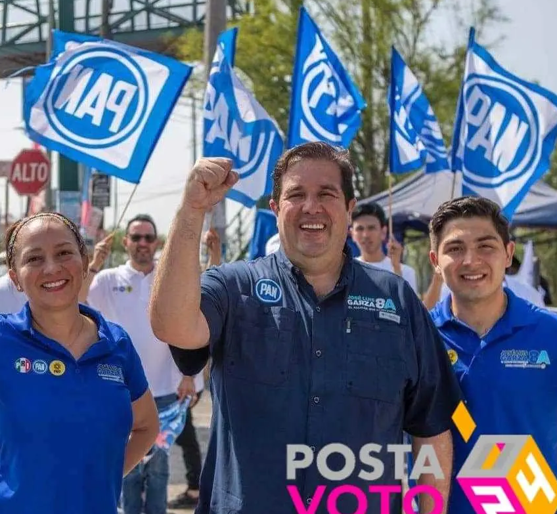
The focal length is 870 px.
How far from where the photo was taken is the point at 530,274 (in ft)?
29.8

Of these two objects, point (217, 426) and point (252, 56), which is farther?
point (252, 56)

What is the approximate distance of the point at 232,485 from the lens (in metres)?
2.56

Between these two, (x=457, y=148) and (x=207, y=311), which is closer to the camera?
(x=207, y=311)

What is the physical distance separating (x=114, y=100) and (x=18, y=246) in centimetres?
333

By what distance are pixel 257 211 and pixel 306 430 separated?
684 centimetres

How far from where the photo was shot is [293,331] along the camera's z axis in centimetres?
260

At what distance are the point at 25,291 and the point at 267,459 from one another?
1.13 metres

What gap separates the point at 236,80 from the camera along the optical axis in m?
7.25

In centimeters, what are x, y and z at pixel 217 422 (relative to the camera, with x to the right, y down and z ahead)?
(-19, 51, 268)

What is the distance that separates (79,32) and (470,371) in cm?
2365

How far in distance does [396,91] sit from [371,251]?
1952 mm

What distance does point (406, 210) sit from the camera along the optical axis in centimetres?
1518

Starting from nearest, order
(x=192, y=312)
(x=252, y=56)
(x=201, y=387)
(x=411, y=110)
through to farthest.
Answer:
(x=192, y=312) → (x=201, y=387) → (x=411, y=110) → (x=252, y=56)

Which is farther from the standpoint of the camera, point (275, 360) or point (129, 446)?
point (129, 446)

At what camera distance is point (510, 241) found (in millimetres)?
3256

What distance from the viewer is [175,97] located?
6226mm

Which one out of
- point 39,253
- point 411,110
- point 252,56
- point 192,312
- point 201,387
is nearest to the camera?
point 192,312

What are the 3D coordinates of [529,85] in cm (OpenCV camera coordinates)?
(205, -140, 712)

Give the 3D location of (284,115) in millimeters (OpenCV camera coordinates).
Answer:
(144, -3665, 22467)

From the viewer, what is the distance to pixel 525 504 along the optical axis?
2.92m

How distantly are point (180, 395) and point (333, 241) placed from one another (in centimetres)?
333

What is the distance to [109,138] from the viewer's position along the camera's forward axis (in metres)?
6.09
